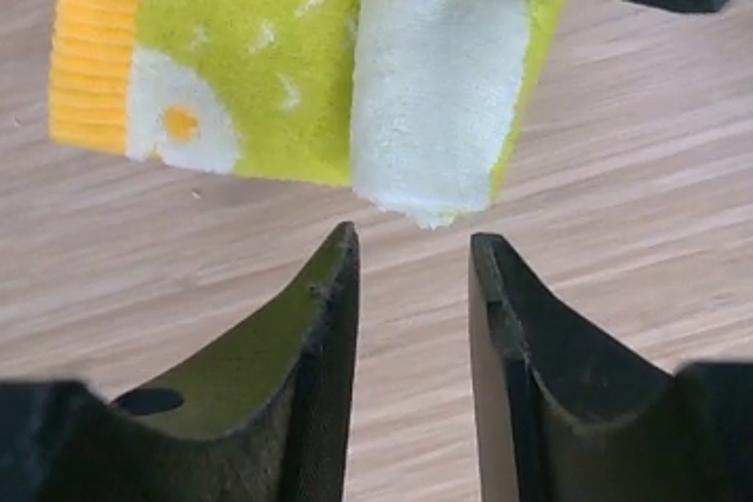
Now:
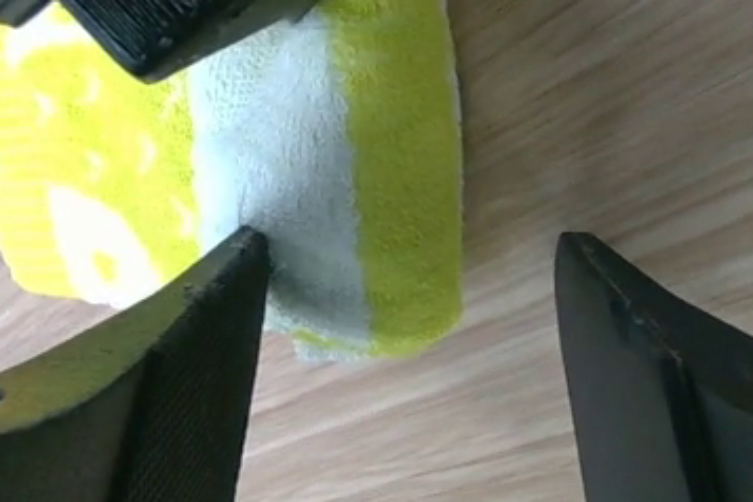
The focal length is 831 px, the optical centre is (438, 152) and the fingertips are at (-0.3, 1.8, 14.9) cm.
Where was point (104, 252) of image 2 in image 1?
[182, 110]
